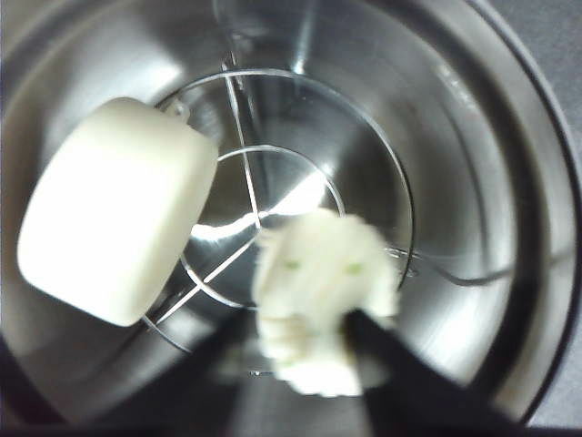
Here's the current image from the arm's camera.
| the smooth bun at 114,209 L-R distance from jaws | Left: 0.045 m. |
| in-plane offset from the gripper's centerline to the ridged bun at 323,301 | Right: 0.006 m; up: 0.012 m. |
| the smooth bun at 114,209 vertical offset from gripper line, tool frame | Up: 0.038 m. |
